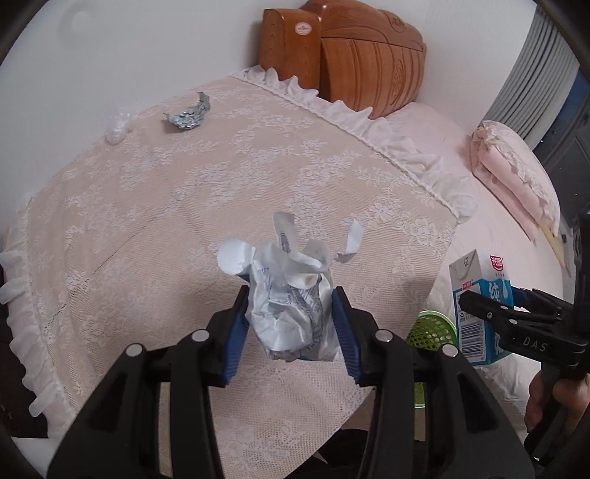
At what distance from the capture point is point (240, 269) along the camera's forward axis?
0.369ft

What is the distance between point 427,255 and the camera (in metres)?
0.25

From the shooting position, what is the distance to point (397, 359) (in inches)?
2.54

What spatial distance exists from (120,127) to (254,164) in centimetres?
27.4

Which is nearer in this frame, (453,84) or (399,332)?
(399,332)

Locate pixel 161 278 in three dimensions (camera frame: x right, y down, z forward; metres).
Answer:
(-0.132, 0.039, 0.203)

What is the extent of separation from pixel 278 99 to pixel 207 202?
0.948 ft

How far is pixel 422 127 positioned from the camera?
3.545ft

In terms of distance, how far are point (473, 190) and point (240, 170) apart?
1183 millimetres

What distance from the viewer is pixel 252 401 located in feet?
0.52

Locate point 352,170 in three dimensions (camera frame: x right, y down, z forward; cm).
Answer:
(8.8, -10.0, 30.6)

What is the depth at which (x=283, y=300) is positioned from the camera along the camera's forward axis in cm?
11.3

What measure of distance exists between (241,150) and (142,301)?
24.0 cm

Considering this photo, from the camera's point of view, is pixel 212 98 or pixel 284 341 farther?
pixel 212 98

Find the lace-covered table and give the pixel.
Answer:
[184,206]

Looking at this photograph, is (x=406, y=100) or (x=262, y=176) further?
(x=406, y=100)

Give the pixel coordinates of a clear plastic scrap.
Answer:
(118,127)

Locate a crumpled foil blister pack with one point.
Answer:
(188, 116)

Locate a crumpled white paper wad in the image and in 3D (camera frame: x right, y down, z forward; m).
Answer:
(291, 294), at (0.000, 0.028, 0.114)

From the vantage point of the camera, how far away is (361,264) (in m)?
0.23

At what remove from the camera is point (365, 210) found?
271mm
